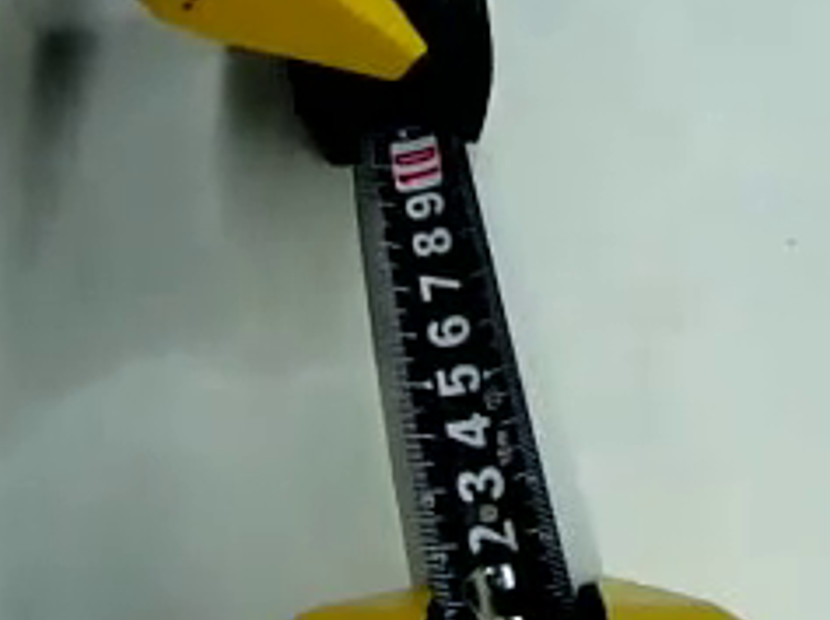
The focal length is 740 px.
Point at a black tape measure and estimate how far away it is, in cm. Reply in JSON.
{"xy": [467, 457], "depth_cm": 12.6}
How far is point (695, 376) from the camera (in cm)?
14.4
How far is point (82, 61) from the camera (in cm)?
19.6
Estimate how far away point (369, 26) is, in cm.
12.2
